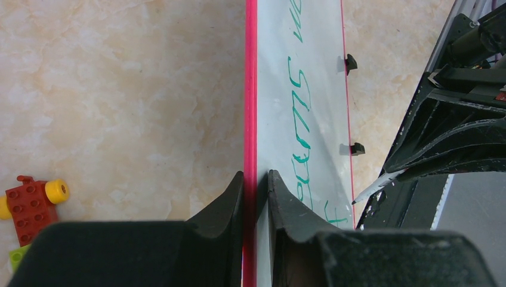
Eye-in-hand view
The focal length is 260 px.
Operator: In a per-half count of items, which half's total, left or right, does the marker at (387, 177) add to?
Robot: Right.
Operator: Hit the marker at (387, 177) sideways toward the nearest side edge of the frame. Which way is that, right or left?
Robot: Right.
